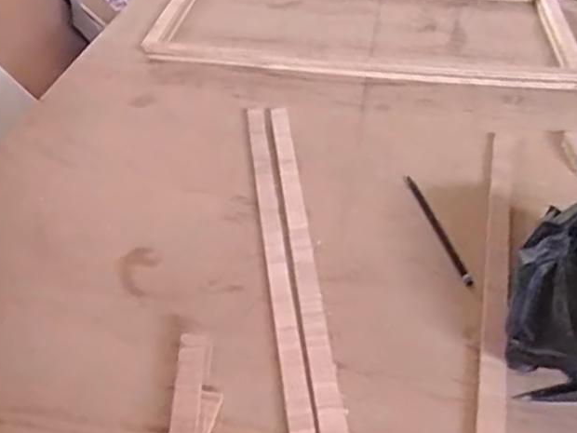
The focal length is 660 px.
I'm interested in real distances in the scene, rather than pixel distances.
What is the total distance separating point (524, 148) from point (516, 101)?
0.373 feet

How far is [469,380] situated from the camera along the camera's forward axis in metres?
0.550

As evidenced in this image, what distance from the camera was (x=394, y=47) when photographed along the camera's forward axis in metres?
0.988

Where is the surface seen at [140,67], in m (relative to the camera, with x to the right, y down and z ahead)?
(-0.210, -0.210, 0.932)

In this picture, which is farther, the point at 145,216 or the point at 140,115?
the point at 140,115

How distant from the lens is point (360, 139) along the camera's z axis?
800 mm

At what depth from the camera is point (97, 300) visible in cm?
63.0

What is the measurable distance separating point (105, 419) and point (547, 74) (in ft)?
2.355

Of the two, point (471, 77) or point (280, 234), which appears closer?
point (280, 234)

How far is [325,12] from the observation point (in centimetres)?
110.8

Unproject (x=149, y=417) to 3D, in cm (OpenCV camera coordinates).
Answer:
(-11.0, 15.9, 52.8)

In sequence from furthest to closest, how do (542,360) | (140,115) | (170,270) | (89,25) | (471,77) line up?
1. (89,25)
2. (471,77)
3. (140,115)
4. (170,270)
5. (542,360)

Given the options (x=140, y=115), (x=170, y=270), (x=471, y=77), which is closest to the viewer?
(x=170, y=270)

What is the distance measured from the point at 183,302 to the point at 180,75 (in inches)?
16.35

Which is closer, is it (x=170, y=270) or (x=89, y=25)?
(x=170, y=270)

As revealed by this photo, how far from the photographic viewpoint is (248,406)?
1.745 feet

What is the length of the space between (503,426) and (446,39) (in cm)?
65.7

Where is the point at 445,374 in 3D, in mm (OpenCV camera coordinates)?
(130, 131, 554)

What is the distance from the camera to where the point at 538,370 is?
558 mm

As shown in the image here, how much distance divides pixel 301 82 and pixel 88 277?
0.424 meters

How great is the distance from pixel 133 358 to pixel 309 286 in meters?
0.170

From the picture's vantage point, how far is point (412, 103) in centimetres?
89.6

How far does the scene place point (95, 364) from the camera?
0.579 meters
